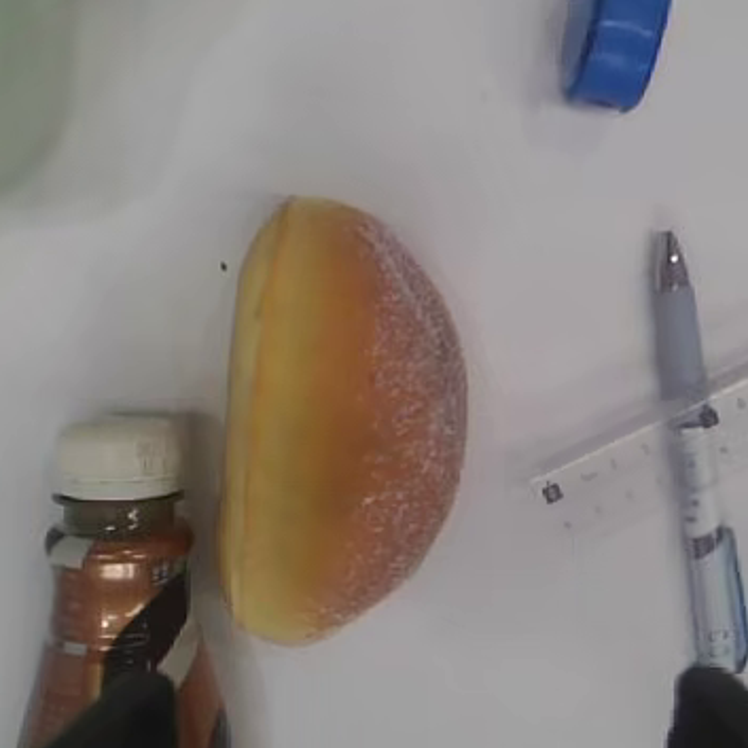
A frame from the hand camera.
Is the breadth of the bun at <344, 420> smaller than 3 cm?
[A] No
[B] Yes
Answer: A
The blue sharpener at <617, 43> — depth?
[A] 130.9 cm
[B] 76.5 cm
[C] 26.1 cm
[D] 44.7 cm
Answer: C
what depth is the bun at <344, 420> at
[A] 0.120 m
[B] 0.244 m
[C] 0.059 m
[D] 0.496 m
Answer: B
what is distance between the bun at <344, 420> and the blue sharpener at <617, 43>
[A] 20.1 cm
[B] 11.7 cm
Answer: B
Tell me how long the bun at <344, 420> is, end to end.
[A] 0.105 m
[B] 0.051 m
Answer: A
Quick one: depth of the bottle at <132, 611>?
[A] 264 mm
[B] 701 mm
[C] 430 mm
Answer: A
